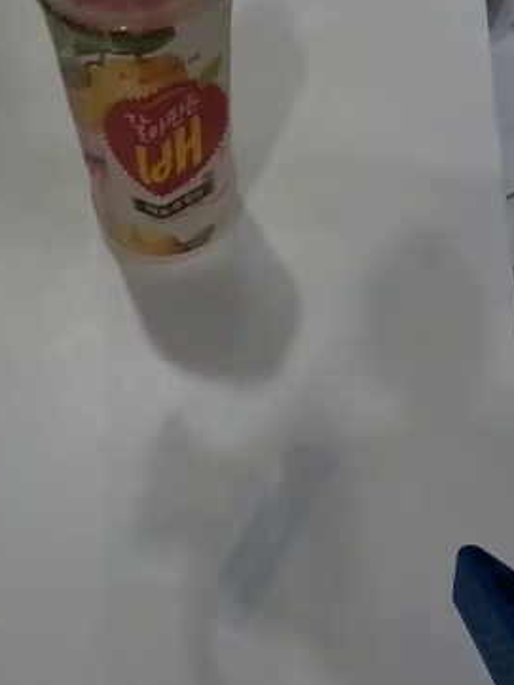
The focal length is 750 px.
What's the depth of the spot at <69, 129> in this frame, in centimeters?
38.4
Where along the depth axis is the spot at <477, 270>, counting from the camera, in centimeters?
35.7
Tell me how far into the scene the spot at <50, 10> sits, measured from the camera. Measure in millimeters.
229
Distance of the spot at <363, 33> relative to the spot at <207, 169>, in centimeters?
16.9
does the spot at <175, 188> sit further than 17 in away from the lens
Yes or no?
no
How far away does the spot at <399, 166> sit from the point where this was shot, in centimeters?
38.1
